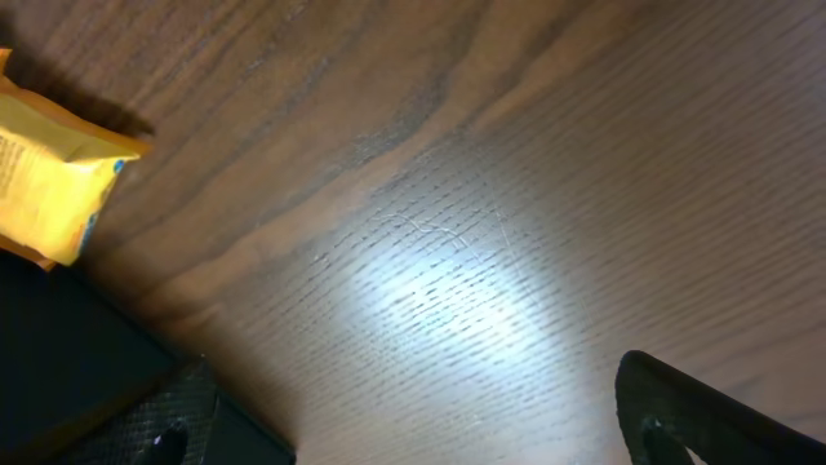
vertical offset, wrist-cam image, gripper line to the yellow foil snack packet
[A] up by 3.5 cm
[B] down by 3.5 cm
[A]

I'm aiming for the yellow foil snack packet: left or right from here?
[A] right
[B] left
[B]

Camera distance of the yellow foil snack packet?
[A] 35.3 cm
[B] 9.3 cm
[C] 22.6 cm
[D] 14.5 cm
[D]

